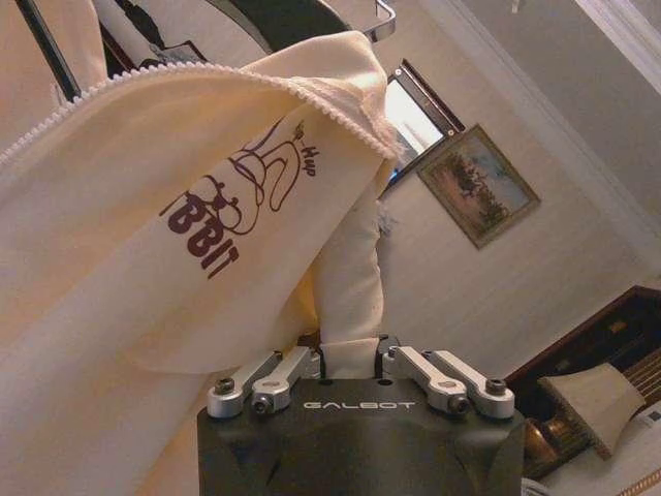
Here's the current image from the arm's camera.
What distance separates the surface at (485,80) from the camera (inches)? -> Around 128.8 inches
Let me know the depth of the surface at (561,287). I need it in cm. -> Around 326.6 centimeters
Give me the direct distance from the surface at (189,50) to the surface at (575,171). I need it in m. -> Around 3.390 meters
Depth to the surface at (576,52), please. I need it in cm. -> Around 253.3 centimeters
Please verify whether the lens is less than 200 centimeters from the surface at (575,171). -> No
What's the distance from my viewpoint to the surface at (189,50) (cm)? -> Around 350.6 centimeters
